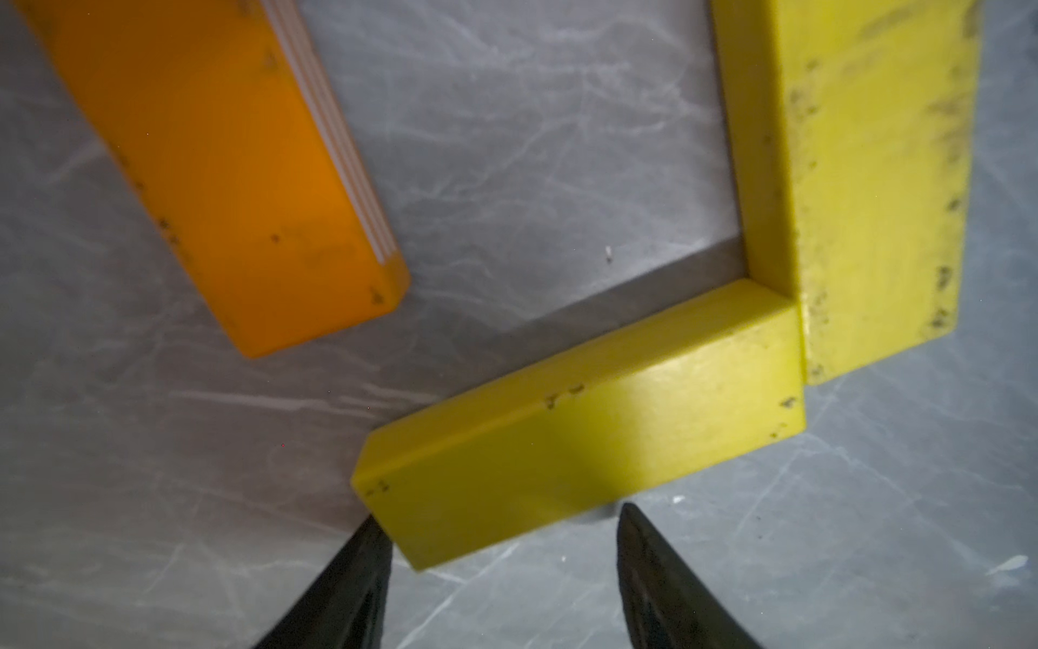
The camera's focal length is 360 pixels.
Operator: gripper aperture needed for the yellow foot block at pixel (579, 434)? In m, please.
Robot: Around 0.03 m, I'd say.
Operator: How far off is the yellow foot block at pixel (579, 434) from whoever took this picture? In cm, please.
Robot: It's roughly 7 cm from the lens.
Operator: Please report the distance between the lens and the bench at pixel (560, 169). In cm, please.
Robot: Roughly 7 cm.
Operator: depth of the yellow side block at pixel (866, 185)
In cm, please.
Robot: That's 6 cm.
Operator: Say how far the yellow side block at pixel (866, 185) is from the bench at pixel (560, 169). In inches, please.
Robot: Around 2 in, point to point.
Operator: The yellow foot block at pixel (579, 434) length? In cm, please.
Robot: Probably 9 cm.
